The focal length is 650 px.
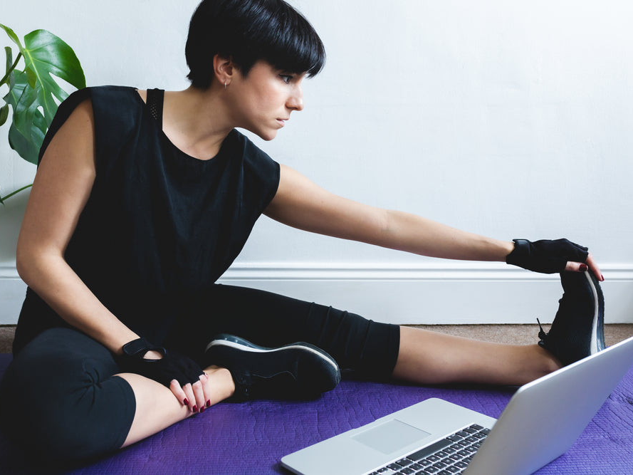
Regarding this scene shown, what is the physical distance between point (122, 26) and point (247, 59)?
78 cm

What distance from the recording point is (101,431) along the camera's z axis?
102 centimetres

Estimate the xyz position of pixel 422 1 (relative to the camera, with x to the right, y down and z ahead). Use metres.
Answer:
(0.31, -0.68, 1.88)

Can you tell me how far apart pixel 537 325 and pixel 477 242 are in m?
0.82

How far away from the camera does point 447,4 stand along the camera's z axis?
74.3 inches

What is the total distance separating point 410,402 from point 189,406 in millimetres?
468

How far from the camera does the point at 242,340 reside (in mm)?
1378

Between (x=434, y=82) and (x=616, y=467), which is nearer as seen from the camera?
(x=616, y=467)

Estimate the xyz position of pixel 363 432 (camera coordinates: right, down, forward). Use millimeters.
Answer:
(82, 342, 1136)

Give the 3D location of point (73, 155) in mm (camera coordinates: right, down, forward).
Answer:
(-430, -145, 1145)

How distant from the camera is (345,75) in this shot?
189 cm

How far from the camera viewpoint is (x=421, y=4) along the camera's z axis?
1878mm

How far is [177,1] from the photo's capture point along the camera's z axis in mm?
1781

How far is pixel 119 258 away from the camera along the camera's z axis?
1258 millimetres

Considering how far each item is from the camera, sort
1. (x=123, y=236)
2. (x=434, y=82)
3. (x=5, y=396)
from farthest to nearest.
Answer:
(x=434, y=82)
(x=123, y=236)
(x=5, y=396)

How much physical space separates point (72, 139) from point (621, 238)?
5.65 feet

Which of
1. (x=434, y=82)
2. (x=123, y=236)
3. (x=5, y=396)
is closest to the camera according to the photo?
(x=5, y=396)

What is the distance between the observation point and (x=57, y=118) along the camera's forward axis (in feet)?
3.92

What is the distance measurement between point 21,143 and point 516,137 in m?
1.40

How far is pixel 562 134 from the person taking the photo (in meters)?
2.01

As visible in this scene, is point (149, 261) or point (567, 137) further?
point (567, 137)

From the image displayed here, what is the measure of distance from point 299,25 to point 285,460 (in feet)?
2.49

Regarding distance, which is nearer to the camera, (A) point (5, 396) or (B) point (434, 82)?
(A) point (5, 396)
